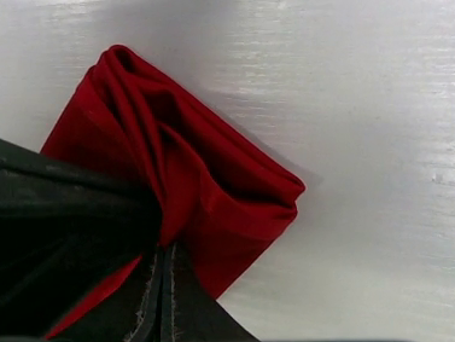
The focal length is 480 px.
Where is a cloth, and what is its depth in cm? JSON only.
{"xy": [130, 125], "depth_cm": 15.0}
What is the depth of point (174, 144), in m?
0.153
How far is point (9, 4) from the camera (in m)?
0.172
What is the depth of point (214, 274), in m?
0.166
